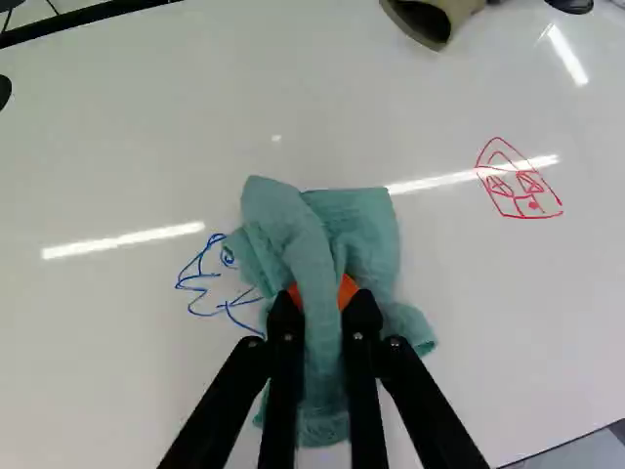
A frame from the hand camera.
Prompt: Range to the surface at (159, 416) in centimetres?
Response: 18.4

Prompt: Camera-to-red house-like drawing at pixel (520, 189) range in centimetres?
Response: 24.0

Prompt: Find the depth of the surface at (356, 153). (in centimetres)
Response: 25.1

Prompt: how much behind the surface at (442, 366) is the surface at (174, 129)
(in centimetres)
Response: 6.0

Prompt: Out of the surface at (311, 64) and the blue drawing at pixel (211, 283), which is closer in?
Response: blue drawing at pixel (211, 283)

